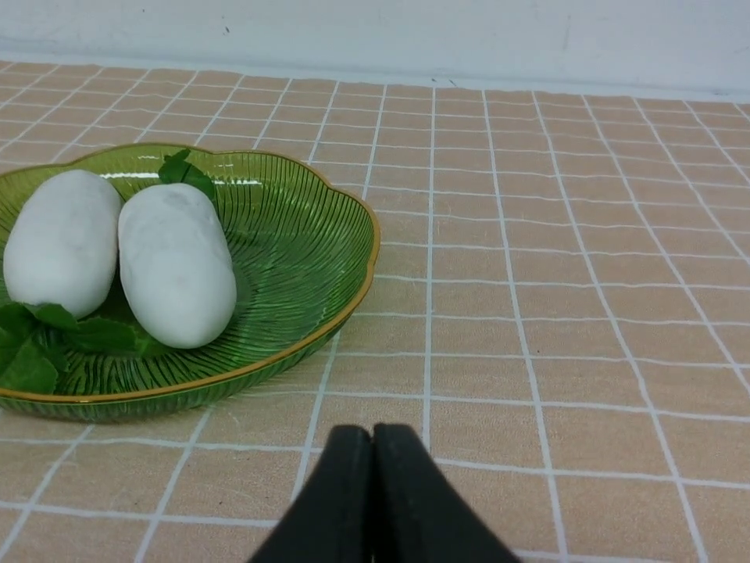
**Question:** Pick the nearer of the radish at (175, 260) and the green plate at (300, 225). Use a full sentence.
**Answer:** In the comparison between the radish at (175, 260) and the green plate at (300, 225), the closer to the camera is the radish.

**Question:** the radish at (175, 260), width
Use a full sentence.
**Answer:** Width-wise, the radish at (175, 260) comes in at 5.3 centimetres.

